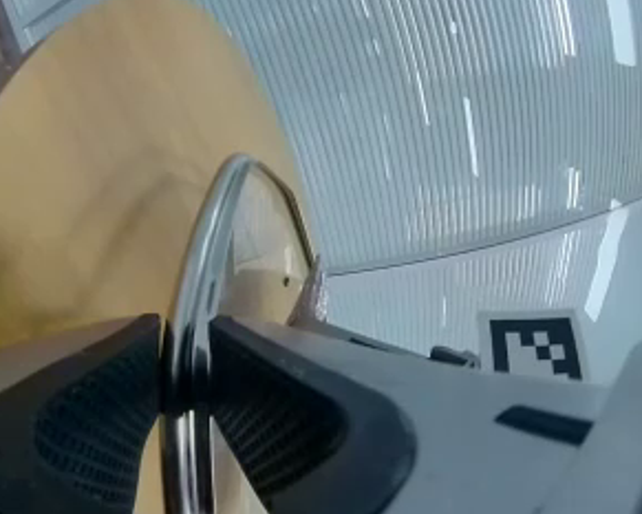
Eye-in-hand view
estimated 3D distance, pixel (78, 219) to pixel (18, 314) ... 5 centimeters
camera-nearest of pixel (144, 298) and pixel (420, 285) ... pixel (144, 298)
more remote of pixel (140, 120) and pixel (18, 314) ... pixel (140, 120)
